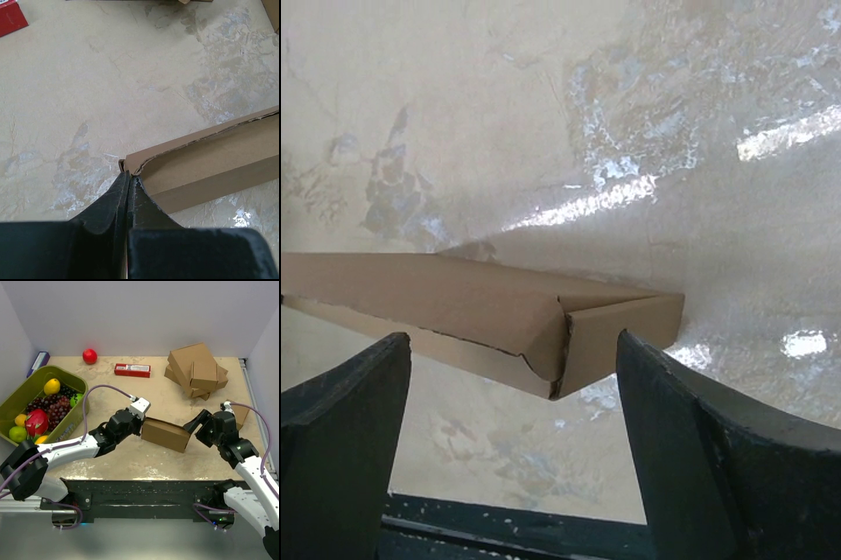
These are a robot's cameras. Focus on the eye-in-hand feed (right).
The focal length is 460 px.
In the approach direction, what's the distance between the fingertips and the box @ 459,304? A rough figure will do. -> It's 24 millimeters.
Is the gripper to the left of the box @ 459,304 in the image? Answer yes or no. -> No.
